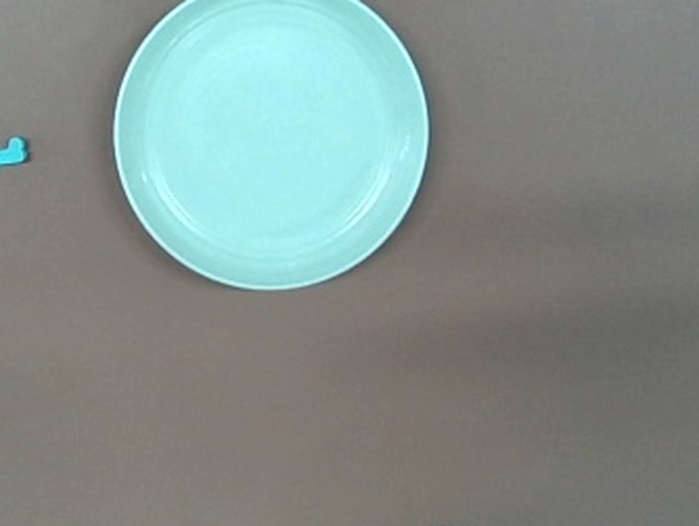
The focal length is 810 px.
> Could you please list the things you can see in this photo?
There is a round pale turquoise plate and part of a small bright blue object on a plain brownish-grey surface.
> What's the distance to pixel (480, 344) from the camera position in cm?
About 58.2 cm.
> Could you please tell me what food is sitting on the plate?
None; the plate is empty.
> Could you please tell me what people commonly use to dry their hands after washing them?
A towel.
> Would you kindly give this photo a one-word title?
Tableware
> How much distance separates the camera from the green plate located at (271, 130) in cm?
About 52.7 cm.
